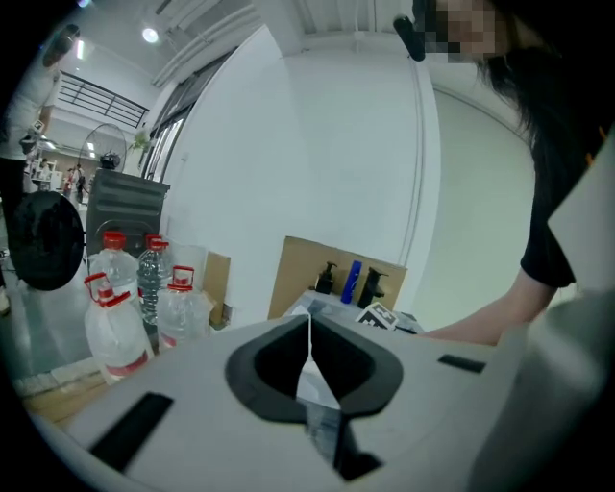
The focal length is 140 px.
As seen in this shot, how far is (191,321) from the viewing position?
1.675 feet

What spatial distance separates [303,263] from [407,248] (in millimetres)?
505

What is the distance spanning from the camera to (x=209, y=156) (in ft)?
3.08

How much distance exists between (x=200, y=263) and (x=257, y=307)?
478 mm

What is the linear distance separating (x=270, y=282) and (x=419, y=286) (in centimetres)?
85.3

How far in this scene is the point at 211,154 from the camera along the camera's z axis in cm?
93.0

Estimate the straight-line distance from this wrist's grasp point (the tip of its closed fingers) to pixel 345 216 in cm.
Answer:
62.1

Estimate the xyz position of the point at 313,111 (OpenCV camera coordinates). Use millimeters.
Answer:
(32, -824, 711)

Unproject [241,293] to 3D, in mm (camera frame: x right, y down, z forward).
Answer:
(-421, 309, 840)

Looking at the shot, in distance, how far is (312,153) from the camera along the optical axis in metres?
0.72

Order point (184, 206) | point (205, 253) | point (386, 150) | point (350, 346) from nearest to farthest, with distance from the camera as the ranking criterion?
point (350, 346)
point (386, 150)
point (205, 253)
point (184, 206)

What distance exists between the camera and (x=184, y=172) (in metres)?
1.03

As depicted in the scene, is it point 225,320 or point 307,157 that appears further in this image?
point 225,320

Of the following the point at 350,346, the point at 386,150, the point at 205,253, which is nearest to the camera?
the point at 350,346

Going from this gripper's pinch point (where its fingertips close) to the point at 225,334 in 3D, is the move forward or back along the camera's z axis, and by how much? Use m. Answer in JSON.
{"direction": "back", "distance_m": 0.039}

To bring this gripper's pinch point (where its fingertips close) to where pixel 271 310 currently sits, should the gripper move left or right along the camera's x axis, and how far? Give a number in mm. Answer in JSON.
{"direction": "left", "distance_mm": 218}

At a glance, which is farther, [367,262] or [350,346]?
[367,262]

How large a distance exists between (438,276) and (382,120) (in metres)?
0.95

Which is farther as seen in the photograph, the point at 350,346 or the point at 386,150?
the point at 386,150

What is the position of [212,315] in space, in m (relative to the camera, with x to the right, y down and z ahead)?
(-0.666, 0.496, 0.843)

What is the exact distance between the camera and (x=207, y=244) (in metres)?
0.92

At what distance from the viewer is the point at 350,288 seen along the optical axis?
1.801 feet

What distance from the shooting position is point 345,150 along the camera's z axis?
26.41 inches

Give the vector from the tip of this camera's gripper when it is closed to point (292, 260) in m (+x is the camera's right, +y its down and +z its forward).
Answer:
(-0.089, 0.029, 0.617)

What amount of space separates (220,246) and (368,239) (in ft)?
2.95

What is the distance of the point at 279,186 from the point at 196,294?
693mm

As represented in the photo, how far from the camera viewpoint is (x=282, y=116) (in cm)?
76.6
